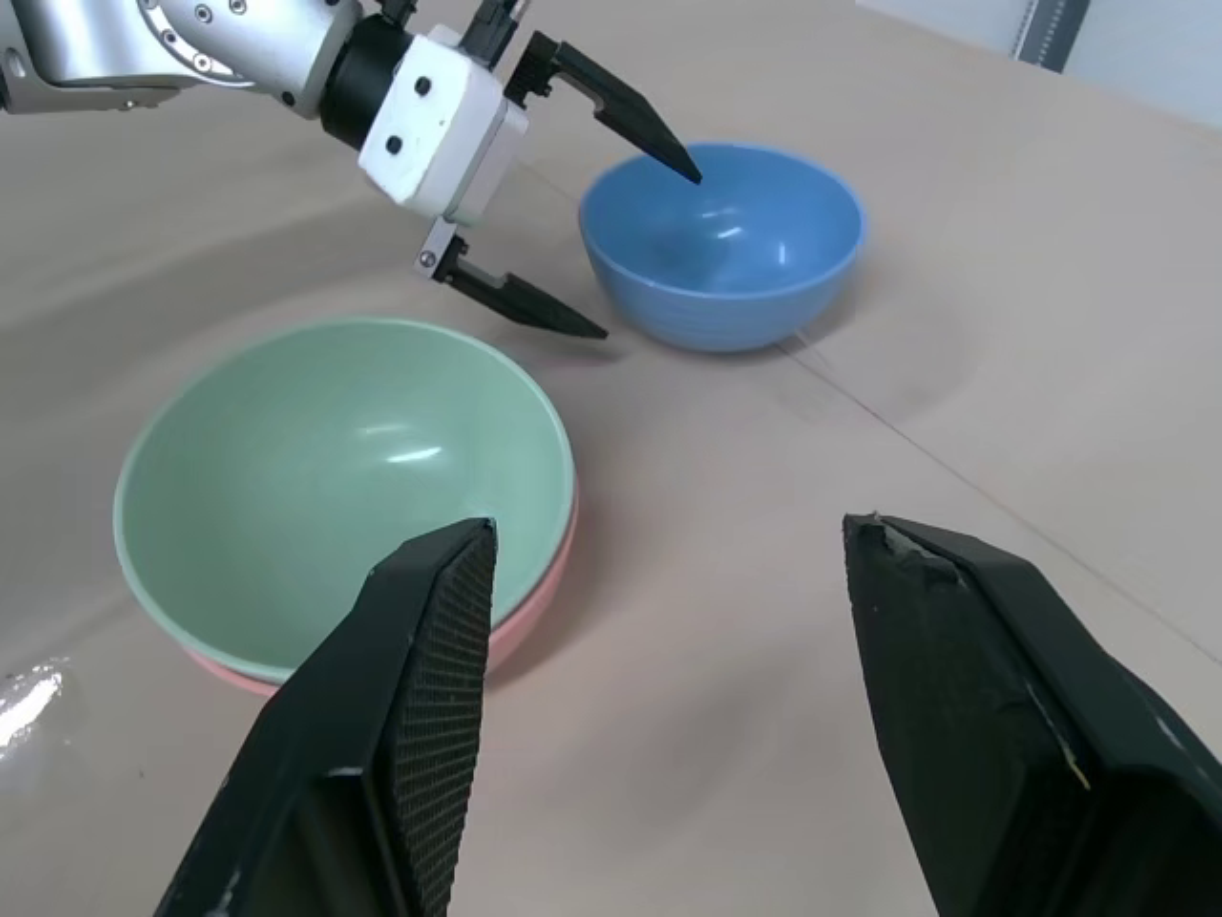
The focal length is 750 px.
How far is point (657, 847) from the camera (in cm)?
22.5
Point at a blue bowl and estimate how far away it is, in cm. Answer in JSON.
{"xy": [724, 247], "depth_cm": 39.4}
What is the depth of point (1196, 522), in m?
0.304
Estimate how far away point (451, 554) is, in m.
0.083
